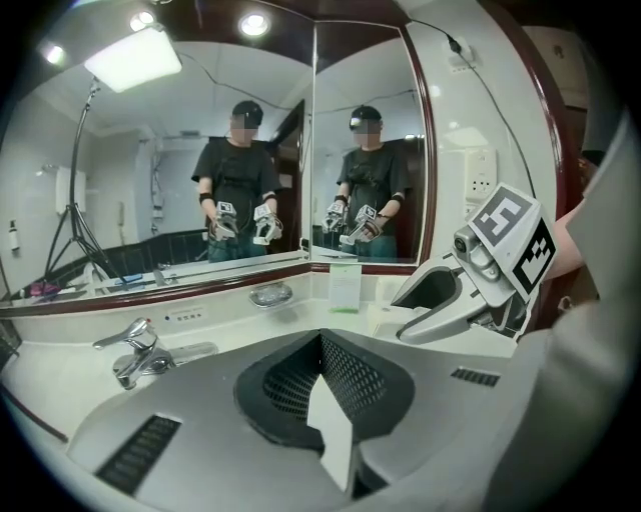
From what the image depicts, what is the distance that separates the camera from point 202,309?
31.4 centimetres

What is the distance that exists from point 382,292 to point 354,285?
0.090 m

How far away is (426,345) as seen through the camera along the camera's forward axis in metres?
0.279

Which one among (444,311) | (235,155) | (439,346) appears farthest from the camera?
(235,155)

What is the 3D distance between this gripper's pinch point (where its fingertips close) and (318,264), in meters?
0.359

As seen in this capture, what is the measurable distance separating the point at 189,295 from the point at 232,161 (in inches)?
33.45

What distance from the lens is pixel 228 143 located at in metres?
0.724

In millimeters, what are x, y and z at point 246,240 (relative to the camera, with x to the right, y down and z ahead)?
(-465, -93, 950)

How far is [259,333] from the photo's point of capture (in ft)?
1.122

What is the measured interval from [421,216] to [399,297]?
35.0 centimetres

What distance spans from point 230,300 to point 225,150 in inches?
35.79

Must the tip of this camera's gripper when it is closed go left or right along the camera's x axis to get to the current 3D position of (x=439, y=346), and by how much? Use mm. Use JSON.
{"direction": "right", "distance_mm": 286}

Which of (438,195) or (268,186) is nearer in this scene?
(438,195)

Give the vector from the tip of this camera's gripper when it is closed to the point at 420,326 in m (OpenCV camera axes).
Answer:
(0.099, 0.022, 0.020)

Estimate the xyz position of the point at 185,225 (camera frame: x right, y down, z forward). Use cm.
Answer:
(-189.5, -42.1, 175.9)

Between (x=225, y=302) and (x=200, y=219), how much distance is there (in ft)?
7.227

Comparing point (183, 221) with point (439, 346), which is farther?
point (183, 221)

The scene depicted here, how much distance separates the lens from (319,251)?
0.468 m

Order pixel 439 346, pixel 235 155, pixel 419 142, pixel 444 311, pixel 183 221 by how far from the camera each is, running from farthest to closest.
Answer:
pixel 183 221 → pixel 235 155 → pixel 419 142 → pixel 439 346 → pixel 444 311

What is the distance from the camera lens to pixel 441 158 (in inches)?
13.05

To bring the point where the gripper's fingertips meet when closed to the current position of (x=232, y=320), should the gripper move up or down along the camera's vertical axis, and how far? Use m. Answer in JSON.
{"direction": "down", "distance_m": 0.129}

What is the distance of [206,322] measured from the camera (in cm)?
32.5

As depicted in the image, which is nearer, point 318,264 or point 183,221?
point 318,264

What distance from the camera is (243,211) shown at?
88.7cm

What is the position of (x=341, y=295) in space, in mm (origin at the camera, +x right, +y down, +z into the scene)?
(72, 122, 431)

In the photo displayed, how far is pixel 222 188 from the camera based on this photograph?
789 mm

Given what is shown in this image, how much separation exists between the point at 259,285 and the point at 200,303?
0.159m
